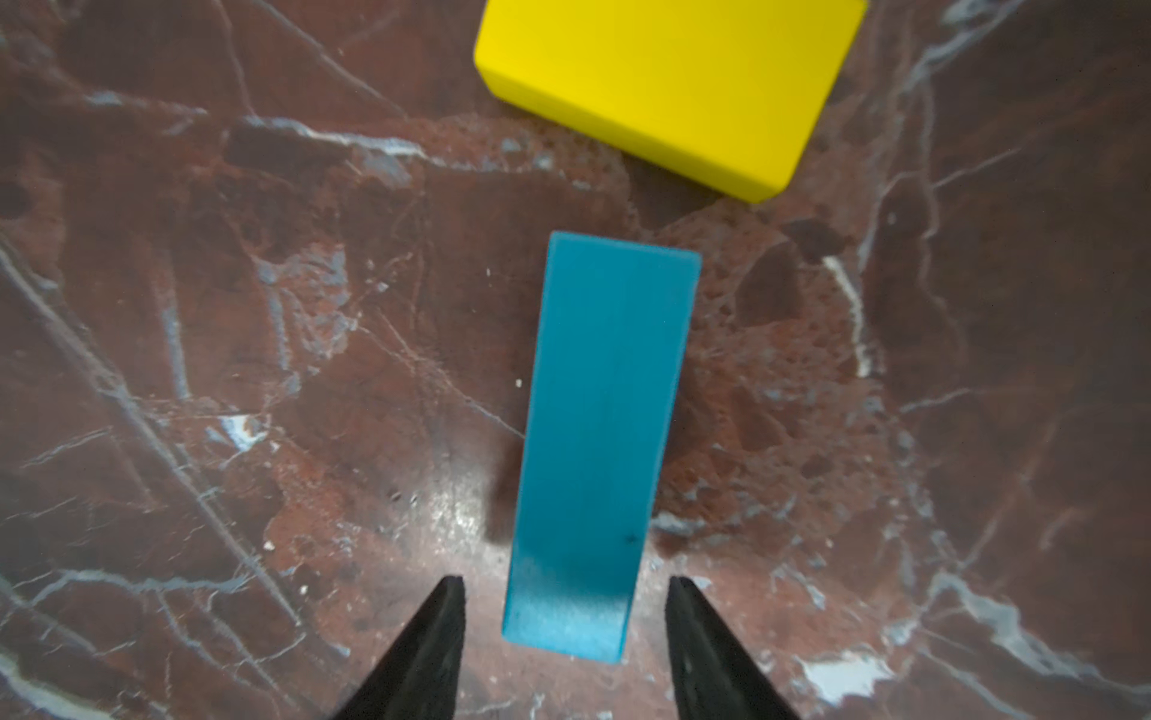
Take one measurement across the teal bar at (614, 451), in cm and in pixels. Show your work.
Real size ≈ 2.8 cm
Opposite edges: (526, 438), (662, 459)
Size in the image = √((662 - 526)² + (459 - 438)²) = 138 px
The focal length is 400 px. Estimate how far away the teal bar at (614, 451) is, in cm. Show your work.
Distance from the camera = focal length × real size / size in the image = 400 × 2.8 / 138 = 8.1 cm
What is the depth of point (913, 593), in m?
0.101
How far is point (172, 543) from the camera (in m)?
0.119
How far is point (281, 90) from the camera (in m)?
0.091
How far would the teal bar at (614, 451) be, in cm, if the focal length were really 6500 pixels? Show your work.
Distance from the camera = focal length × real size / size in the image = 6500 × 2.8 / 138 = 131.9 cm
